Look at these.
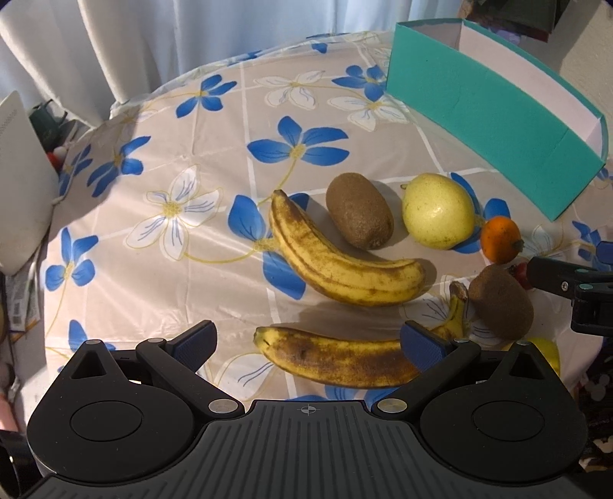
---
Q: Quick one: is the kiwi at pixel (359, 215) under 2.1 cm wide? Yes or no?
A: No
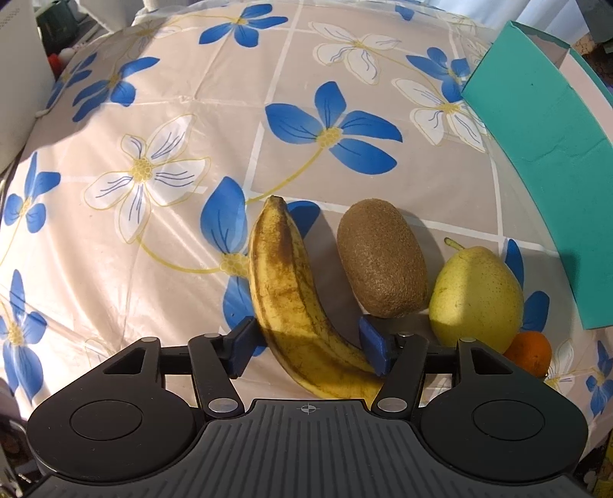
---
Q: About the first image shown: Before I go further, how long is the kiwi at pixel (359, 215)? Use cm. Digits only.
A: 6.9
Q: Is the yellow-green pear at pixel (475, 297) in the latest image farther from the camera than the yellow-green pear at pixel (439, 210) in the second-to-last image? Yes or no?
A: No
